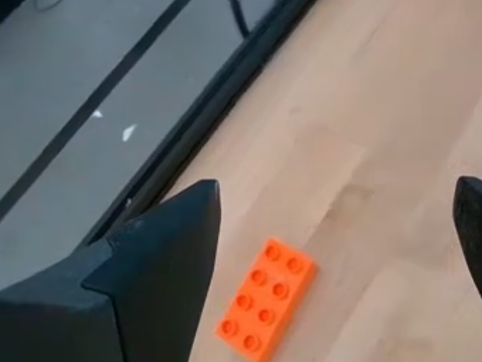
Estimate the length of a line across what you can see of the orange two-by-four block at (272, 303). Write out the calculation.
Physical size ≈ 3.4 cm
Edges: (241, 286), (292, 314)
Size in the image = √((292 - 241)² + (314 - 286)²) = 58 px
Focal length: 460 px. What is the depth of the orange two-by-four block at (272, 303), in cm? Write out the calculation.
Depth = focal length · physical size / size in the image = 460 · 3.4 / 58 = 27.0 cm
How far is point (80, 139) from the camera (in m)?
1.580
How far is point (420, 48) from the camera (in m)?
0.336
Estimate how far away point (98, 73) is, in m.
1.717
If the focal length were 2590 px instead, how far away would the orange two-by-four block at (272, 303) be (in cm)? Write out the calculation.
Depth = focal length · physical size / size in the image = 2590 · 3.4 / 58 = 151.8 cm
